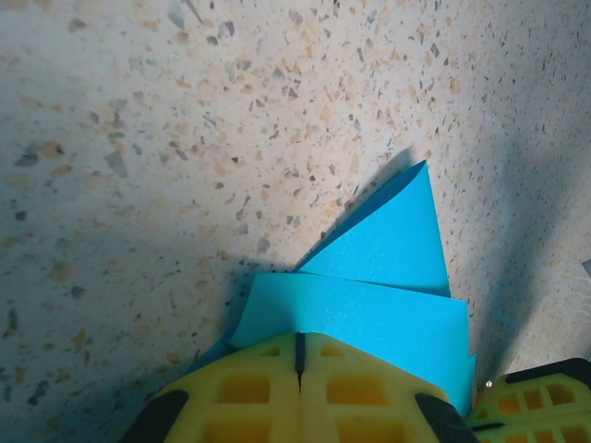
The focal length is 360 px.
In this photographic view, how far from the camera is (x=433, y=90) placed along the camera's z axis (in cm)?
11.6

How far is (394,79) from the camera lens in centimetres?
10.2

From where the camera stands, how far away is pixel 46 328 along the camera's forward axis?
5.8 centimetres

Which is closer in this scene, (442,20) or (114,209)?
(114,209)

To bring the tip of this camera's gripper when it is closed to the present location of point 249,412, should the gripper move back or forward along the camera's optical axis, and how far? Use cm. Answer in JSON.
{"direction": "back", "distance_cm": 3.5}

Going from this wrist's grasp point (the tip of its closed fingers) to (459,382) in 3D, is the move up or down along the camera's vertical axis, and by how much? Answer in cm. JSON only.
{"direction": "down", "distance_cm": 4.1}

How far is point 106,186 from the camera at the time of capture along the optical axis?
0.060m

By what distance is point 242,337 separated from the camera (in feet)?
0.271

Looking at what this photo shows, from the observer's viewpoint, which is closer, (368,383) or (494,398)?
(368,383)

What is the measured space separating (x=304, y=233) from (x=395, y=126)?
0.146 feet

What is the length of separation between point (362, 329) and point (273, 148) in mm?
61

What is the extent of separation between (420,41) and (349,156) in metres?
0.045

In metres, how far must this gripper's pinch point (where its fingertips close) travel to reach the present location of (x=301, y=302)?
0.014

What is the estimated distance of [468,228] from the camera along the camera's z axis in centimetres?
15.0

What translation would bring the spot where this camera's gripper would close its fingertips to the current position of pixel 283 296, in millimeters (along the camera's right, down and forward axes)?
(-4, -16, -7)

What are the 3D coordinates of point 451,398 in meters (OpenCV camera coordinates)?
(0.071, 0.081, 0.162)

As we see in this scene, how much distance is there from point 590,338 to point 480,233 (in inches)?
13.77

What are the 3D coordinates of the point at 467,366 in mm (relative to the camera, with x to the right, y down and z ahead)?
(82, 70, 170)

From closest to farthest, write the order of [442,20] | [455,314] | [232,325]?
1. [232,325]
2. [442,20]
3. [455,314]

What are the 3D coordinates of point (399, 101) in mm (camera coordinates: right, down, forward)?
(31, -35, 105)

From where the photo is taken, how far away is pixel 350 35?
0.291 feet

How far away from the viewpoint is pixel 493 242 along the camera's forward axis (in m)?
0.170

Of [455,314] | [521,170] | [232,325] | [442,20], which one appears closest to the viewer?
[232,325]

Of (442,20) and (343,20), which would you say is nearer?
(343,20)

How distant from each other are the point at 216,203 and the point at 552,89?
0.198 meters

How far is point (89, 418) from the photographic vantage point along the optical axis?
0.065m
